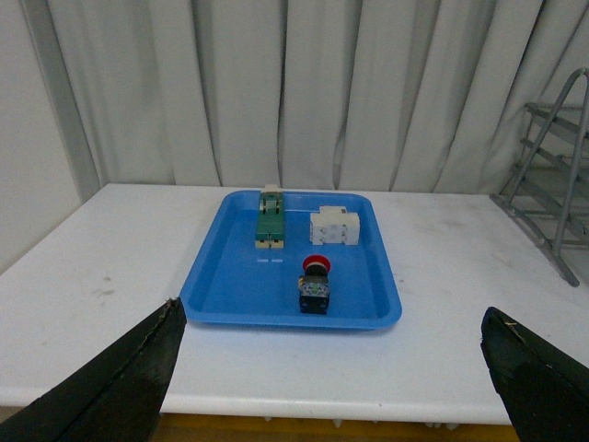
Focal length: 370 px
> From the fingertips, how far forward (along the gripper axis) is the blue tray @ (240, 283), in centimetres? Round it.
32 cm.
> For alignment with the blue tray, is a left correction of the hand required? True or false?
True.
